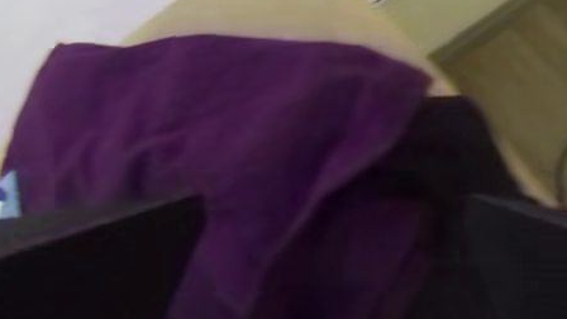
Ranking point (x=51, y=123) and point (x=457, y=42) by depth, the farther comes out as point (x=457, y=42).
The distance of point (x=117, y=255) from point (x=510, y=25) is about 143.0 centimeters.
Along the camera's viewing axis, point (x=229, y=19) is 40.1 centimeters out.
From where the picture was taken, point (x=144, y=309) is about 8.4 centimeters away.
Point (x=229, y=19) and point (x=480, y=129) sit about 26.6 centimeters from each other.
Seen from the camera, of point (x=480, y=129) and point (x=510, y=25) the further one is point (x=510, y=25).
